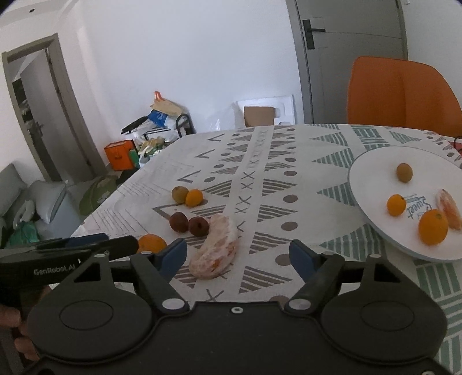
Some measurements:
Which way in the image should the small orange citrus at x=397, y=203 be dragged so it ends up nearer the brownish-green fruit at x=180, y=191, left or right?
left

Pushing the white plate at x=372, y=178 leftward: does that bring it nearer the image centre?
yes

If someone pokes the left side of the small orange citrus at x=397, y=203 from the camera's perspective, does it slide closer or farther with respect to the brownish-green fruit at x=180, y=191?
farther

